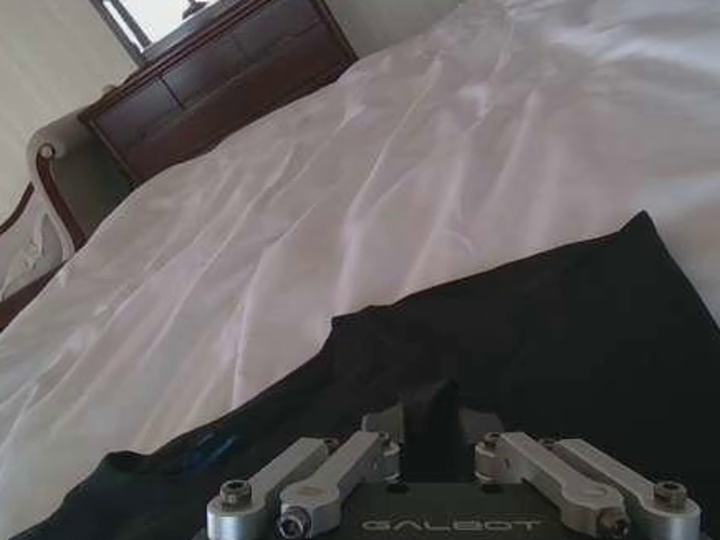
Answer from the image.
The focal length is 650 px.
Q: Can you tell how far the spot at [383, 154] is from the camera? Roughly is fine.
A: 634 millimeters
Q: What's the range from the camera to the black cloth seen at [603, 355]? Roughly is fine.
A: 249 millimeters
Q: quick q: the spot at [131, 120] farther from cam than the spot at [403, 522]? Reply YES or NO.
A: YES
Q: From where the camera sits, does the spot at [189, 101] lie nearer than the spot at [553, 509]? Reply YES or NO.
A: NO
Q: For the spot at [5, 139] and the spot at [19, 330], whose distance to the camera is larger?
A: the spot at [5, 139]
